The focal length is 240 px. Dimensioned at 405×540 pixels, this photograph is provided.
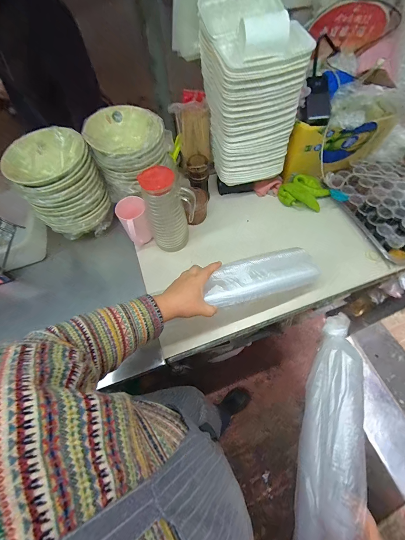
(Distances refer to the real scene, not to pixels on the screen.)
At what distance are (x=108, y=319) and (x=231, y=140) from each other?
19.61 inches

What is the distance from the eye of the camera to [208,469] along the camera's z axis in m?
0.270

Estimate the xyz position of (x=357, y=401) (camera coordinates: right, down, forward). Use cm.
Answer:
(21.5, 18.2, 33.6)

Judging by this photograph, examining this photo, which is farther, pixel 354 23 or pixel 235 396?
pixel 235 396

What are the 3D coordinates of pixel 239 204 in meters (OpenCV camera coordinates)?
(0.113, -0.198, 0.731)

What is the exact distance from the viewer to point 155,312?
1.329 ft

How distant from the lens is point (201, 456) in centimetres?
27.3

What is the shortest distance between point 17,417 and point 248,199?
71.1 cm

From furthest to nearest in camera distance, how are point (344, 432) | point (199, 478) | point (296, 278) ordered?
1. point (296, 278)
2. point (344, 432)
3. point (199, 478)

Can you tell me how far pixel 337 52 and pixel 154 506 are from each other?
0.961 meters

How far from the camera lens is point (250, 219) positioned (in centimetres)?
71.0

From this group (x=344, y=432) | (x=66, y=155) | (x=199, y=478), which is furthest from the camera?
(x=66, y=155)

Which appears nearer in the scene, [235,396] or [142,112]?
[142,112]

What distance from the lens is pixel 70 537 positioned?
131 millimetres

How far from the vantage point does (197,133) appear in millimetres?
710

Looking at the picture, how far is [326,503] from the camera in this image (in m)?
0.306

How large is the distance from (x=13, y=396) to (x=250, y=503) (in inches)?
49.95

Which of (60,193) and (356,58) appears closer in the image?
(60,193)

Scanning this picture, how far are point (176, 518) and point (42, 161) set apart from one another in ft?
2.290

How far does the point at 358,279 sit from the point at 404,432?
968 millimetres

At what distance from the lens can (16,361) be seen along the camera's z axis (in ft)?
0.673

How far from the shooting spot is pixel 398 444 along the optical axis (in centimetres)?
105.3

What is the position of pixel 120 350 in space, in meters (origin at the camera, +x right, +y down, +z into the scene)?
(-0.127, 0.125, 0.377)
